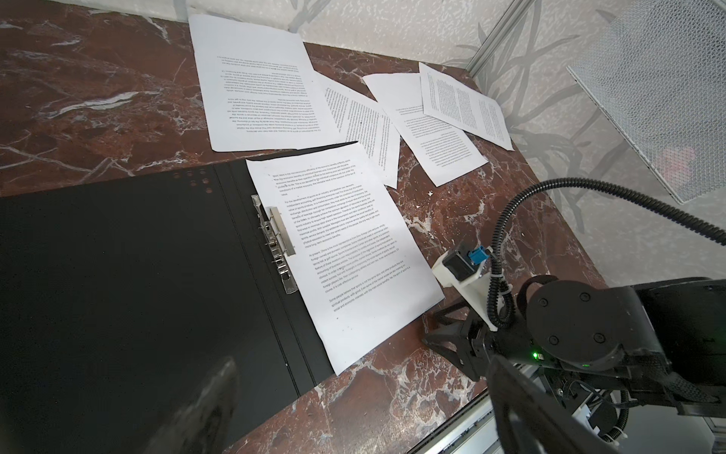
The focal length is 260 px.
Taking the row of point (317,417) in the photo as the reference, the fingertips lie above it.
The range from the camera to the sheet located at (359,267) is 37.9 centimetres.
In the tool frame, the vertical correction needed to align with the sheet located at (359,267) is 13.4 centimetres down.
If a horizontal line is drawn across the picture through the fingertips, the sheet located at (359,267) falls above it.
